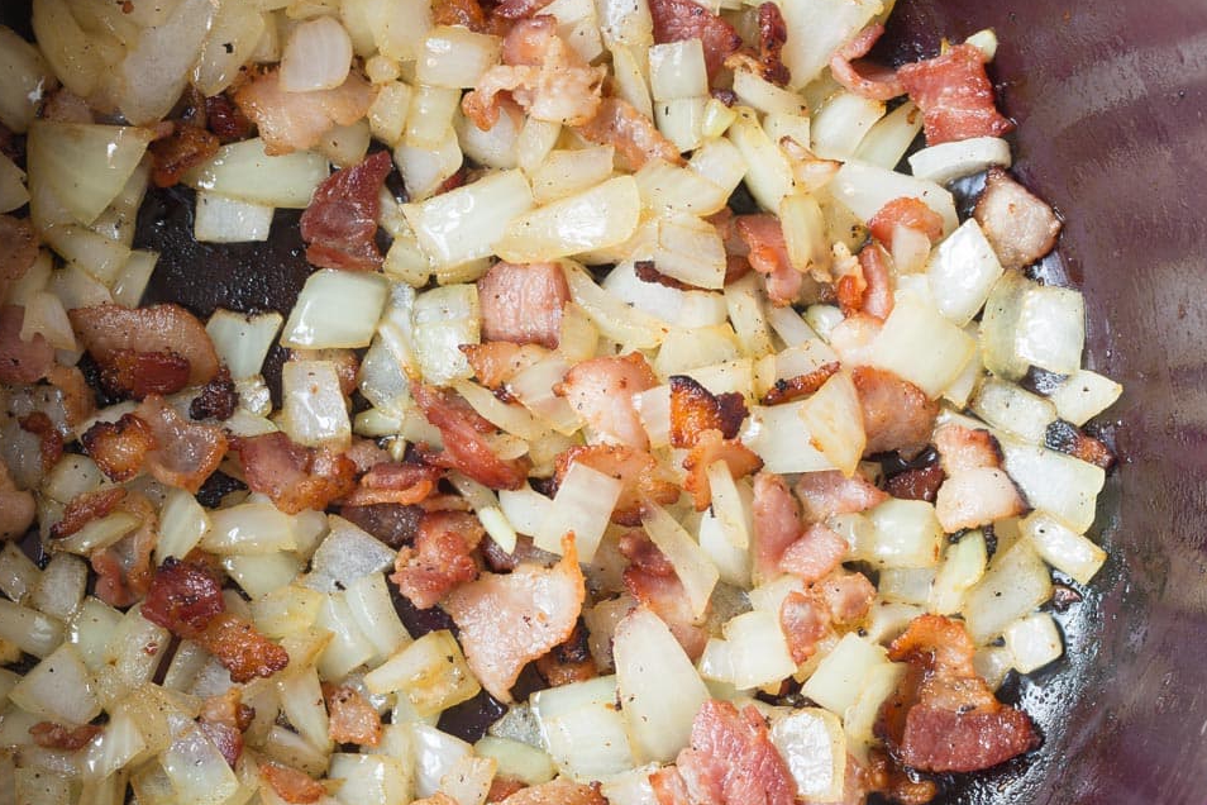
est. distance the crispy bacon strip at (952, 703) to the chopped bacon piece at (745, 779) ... 4 cm.
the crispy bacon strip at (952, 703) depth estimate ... 46 cm.
